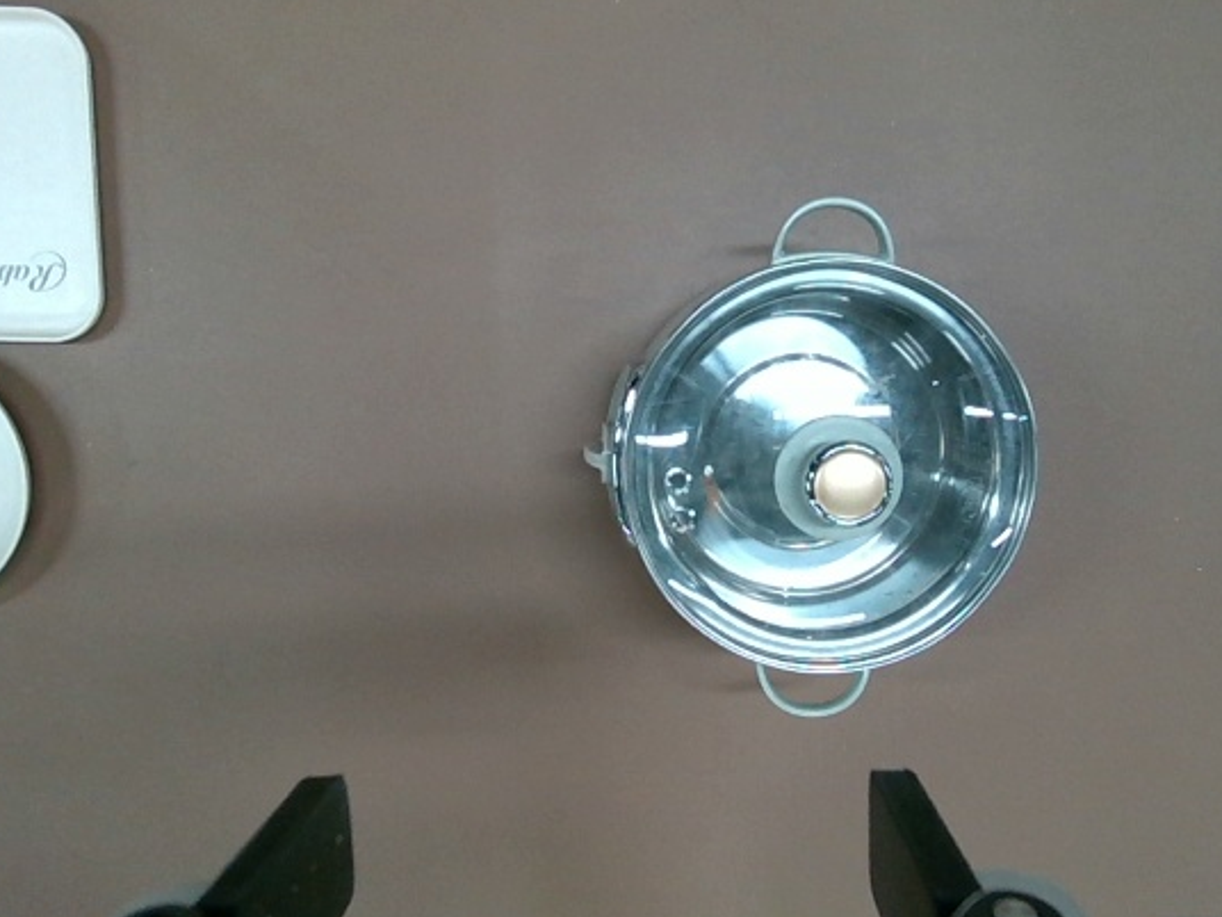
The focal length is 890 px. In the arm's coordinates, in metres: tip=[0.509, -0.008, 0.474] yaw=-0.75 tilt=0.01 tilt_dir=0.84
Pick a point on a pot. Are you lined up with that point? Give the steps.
Pot: pixel (817, 457)
Spot straight below the gripper: (645, 502)
Error right in the picture: about 0.091 m
Error up in the picture: about 0.033 m
Picture right, in the arm's axes = (cos(yaw), sin(yaw)) = (cos(-0.75), sin(-0.75)) = (0.732, -0.682)
Picture up, in the arm's axes = (-sin(yaw), cos(yaw)) = (0.682, 0.732)
Move = error right * picture right + error up * picture up = 0.091 * (0.732, -0.682) + 0.033 * (0.682, 0.732) = (0.089, -0.038) m
Goal = tip + move = (0.509, -0.008) + (0.089, -0.038) = (0.598, -0.046) m
Length of the move = sqrt(0.089^2 + (-0.038)^2) = 0.097 m
Lined up (within 0.02 m)? 0.097 >= 0.02, so no
